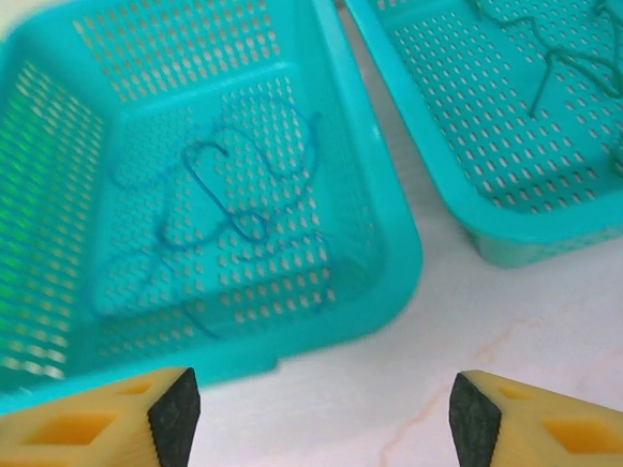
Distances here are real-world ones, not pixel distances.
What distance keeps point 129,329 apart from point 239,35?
0.886 ft

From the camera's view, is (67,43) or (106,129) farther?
(106,129)

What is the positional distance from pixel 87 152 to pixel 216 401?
0.826 feet

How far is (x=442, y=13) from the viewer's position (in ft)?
1.278

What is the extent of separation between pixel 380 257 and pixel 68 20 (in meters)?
0.351

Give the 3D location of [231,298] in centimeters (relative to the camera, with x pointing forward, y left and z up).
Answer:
(28.4, 5.4, -4.4)

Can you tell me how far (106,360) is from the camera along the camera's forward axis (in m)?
0.280

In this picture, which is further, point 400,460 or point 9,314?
point 9,314

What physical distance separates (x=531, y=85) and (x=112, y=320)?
0.356 m

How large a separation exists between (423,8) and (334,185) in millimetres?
218

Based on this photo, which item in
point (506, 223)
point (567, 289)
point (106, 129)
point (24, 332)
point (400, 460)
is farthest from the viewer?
point (106, 129)

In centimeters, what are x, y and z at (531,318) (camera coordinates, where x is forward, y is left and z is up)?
(23.3, -12.4, -4.8)

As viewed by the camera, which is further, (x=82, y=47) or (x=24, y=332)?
(x=82, y=47)

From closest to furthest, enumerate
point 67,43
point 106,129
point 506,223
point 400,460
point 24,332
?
point 506,223
point 400,460
point 24,332
point 67,43
point 106,129

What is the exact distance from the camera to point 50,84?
36.5cm

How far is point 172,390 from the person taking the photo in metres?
0.083

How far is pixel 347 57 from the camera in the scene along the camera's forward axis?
22.7 cm

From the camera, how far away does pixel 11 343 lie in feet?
0.820

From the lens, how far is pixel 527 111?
1.010 feet

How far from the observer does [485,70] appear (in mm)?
341

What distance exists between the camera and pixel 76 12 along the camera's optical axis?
13.90 inches

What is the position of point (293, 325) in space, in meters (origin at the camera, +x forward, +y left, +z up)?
(0.152, 0.007, -0.033)

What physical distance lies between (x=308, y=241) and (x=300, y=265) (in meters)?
0.019
